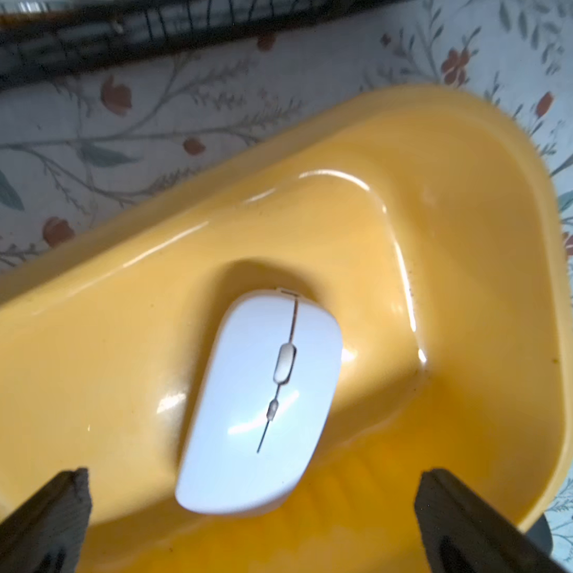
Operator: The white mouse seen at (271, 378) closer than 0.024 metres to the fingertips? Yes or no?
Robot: No
